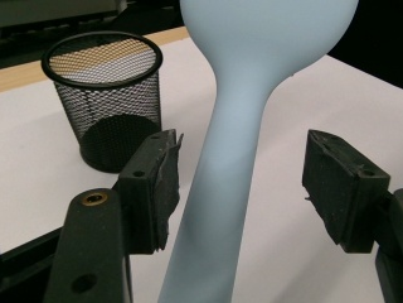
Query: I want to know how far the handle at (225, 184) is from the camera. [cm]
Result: 10.4 cm
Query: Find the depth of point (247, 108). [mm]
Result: 108 mm
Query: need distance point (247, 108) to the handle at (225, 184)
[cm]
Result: 3.1 cm
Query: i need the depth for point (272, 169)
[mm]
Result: 277 mm
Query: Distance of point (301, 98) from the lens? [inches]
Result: 14.7 in
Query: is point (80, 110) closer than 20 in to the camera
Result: yes
